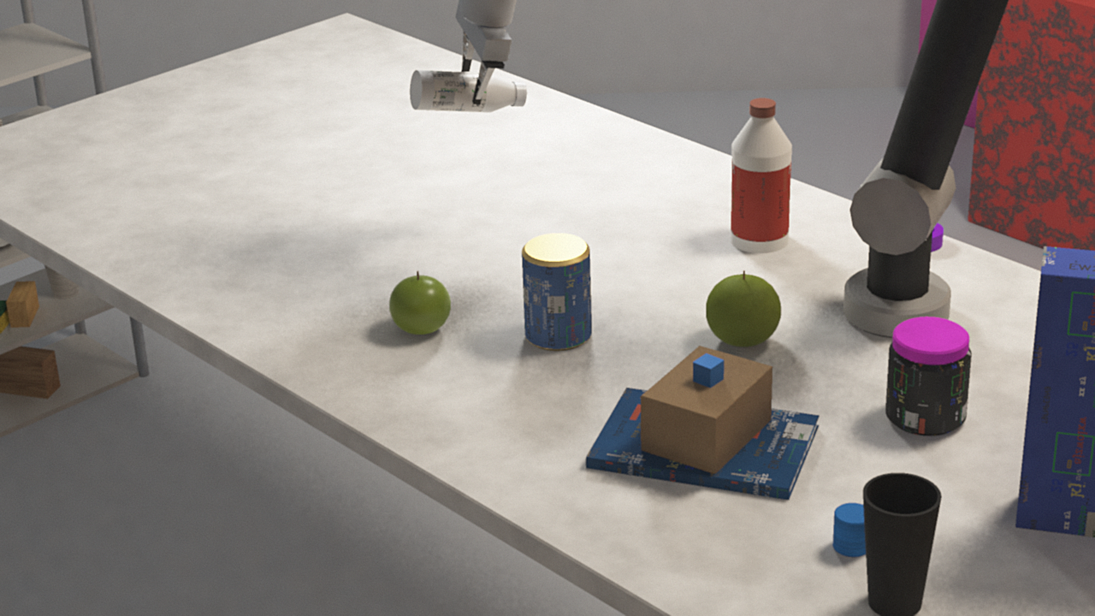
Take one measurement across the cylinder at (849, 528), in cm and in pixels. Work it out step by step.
Physical size ≈ 4.8 cm
Edge pixels: (849, 503), (849, 556)
Apparent size = 556 - 503 = 53 px
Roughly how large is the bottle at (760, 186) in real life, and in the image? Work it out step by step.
Physical size ≈ 18.5 cm
Edge pixels: (760, 252), (762, 98)
Apparent size = √((762 - 760)² + (252 - 98)²) = 154 px
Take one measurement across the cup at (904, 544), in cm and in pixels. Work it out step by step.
Physical size ≈ 5.7 cm
Edge pixels: (865, 544), (932, 544)
Apparent size = 932 - 865 = 67 px
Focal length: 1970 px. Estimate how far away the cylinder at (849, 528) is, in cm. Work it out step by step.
Depth = focal length · physical size / apparent size = 1970 · 4.8 / 53 = 178.4 cm
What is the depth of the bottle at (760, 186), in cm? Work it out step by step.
Depth = focal length · physical size / apparent size = 1970 · 18.5 / 154 = 236.7 cm
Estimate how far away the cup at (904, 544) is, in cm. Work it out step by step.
Depth = focal length · physical size / apparent size = 1970 · 5.7 / 67 = 167.6 cm
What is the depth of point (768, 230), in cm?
231.5
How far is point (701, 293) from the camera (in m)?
2.25
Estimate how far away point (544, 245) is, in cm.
211.9
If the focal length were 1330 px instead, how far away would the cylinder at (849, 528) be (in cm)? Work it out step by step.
Depth = focal length · physical size / apparent size = 1330 · 4.8 / 53 = 120.5 cm
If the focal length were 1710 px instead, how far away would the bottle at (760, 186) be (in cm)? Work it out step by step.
Depth = focal length · physical size / apparent size = 1710 · 18.5 / 154 = 205.4 cm
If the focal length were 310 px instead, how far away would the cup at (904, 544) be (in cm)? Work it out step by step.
Depth = focal length · physical size / apparent size = 310 · 5.7 / 67 = 26.4 cm
